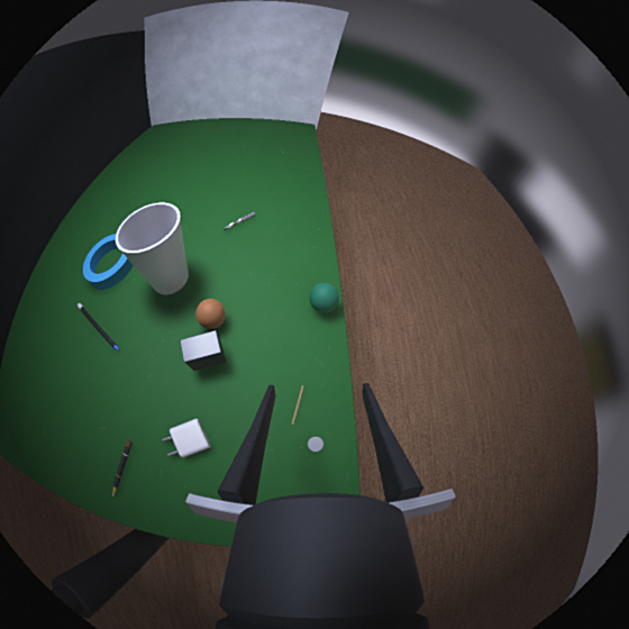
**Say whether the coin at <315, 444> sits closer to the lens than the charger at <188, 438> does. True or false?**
False.

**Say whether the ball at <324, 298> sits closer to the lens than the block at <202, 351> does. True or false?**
False.

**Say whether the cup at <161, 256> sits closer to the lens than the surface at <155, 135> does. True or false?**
True.

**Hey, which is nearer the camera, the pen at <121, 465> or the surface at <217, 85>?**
The pen at <121, 465> is nearer the lens.

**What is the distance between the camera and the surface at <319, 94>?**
It's 25 inches away.

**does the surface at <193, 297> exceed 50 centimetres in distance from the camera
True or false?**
False.

